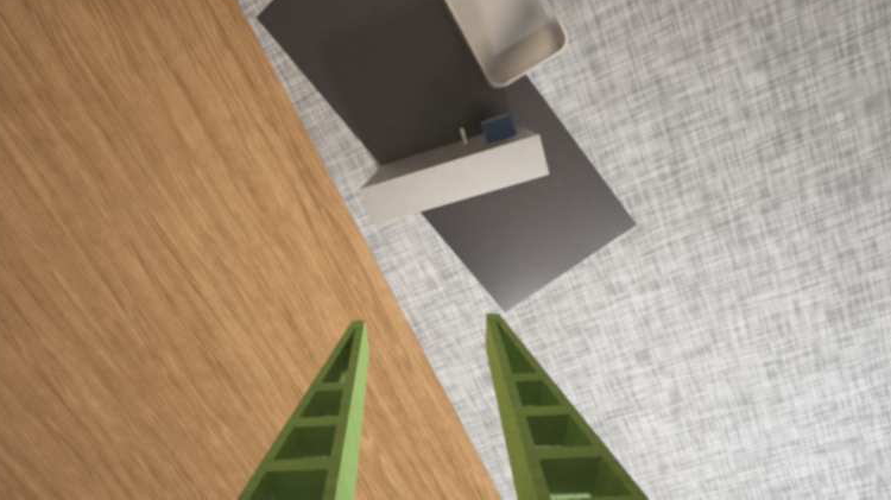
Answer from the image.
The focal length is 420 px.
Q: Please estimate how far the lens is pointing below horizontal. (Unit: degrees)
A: 69
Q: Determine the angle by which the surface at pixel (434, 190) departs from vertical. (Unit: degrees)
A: 90
